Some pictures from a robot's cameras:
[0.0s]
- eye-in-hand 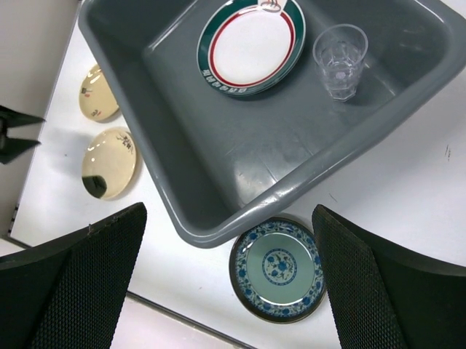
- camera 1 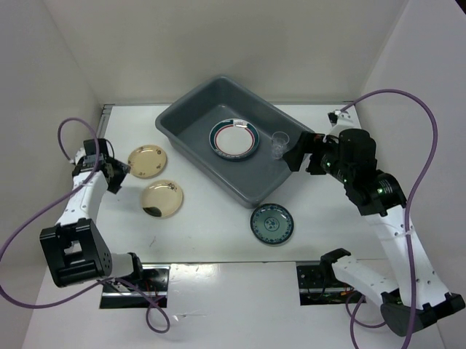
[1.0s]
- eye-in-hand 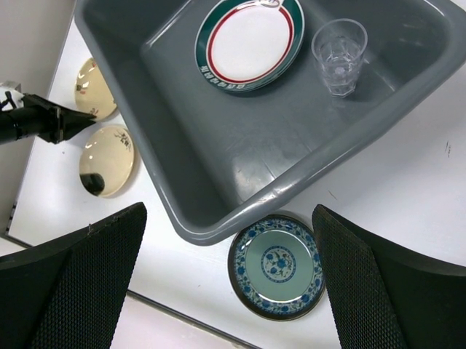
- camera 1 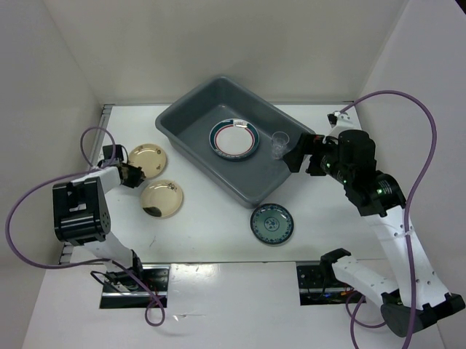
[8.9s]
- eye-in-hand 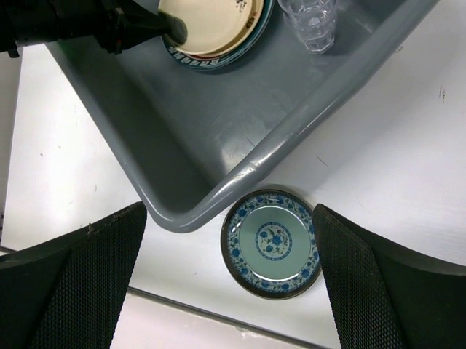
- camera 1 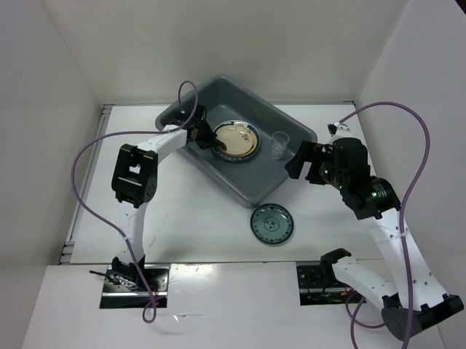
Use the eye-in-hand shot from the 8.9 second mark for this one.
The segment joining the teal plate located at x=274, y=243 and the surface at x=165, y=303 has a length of 8.7 inches.
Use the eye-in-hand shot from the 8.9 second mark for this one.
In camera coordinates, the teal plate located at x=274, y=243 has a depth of 15.9 inches.
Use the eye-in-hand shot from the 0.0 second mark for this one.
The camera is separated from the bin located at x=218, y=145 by 20.0 inches.
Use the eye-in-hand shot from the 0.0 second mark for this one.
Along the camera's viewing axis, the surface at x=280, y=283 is 16.7 inches out.
